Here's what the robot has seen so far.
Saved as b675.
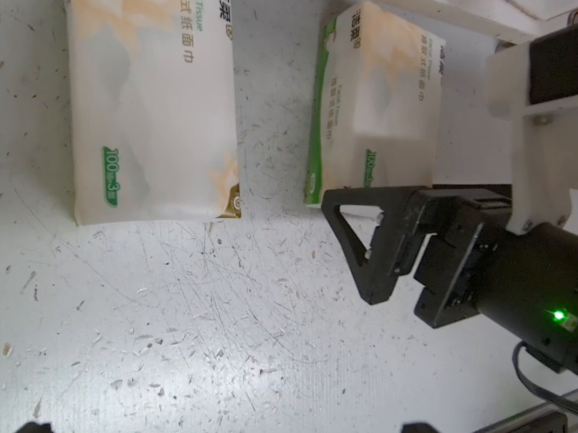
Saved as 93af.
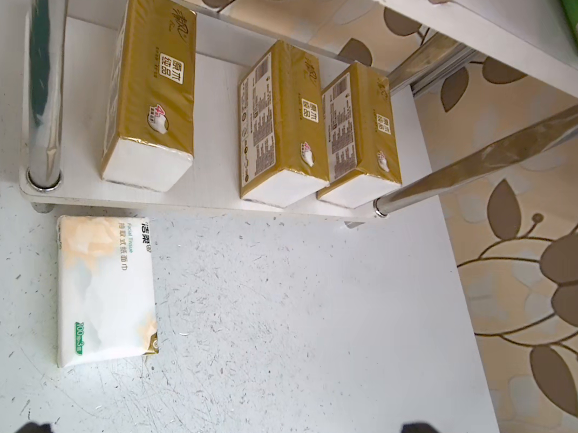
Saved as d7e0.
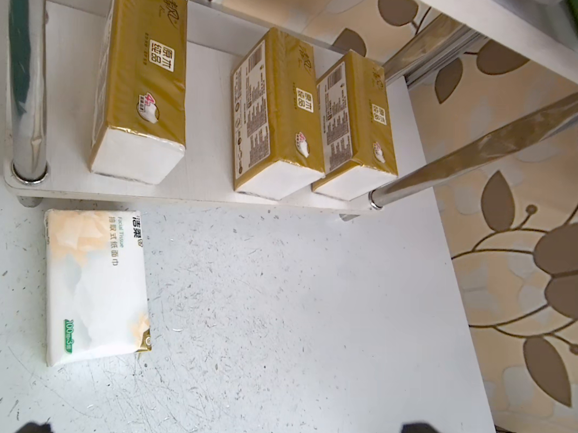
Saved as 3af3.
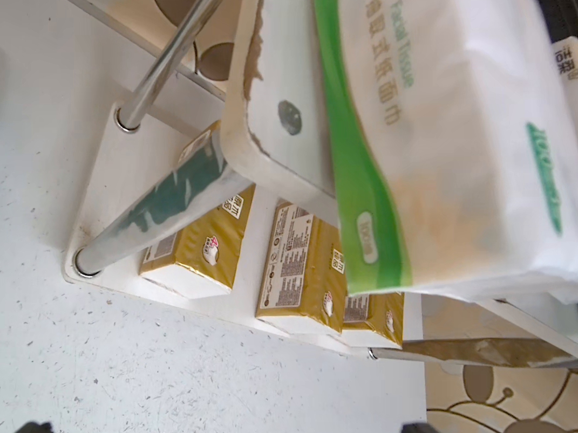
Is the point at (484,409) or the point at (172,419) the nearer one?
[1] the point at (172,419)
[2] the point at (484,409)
1

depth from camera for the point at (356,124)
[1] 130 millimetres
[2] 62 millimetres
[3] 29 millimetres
1

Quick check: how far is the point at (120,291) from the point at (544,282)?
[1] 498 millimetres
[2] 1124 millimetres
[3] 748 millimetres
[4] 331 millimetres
4

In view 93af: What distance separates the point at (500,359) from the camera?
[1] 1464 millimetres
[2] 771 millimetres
2

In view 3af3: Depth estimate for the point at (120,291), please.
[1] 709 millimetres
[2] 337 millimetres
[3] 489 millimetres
2

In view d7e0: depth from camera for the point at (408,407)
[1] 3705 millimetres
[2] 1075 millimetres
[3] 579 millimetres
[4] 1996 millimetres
3

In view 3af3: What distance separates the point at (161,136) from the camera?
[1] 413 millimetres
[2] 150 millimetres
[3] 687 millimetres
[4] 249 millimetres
1

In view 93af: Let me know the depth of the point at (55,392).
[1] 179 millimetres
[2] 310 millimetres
2

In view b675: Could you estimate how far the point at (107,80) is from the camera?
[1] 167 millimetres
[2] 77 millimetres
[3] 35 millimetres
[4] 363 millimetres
1

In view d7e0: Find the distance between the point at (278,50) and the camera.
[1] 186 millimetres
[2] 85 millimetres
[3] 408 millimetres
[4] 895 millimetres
3

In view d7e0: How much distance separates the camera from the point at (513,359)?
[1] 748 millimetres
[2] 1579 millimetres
1

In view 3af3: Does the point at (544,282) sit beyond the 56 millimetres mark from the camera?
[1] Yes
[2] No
1

